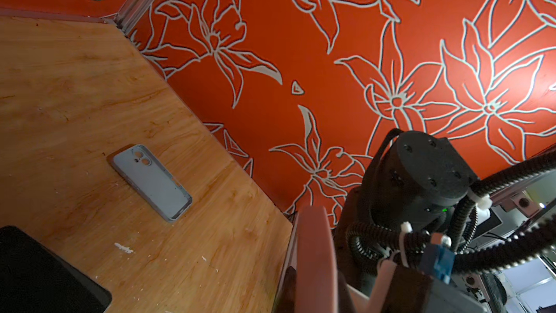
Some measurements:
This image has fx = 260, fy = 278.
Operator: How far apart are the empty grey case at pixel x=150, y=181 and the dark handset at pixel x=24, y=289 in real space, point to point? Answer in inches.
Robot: 8.6 inches
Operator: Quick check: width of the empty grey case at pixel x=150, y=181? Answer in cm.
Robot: 7.5 centimetres
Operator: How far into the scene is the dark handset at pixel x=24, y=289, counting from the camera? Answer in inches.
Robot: 11.2 inches
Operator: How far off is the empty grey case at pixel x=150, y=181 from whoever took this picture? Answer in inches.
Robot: 19.3 inches
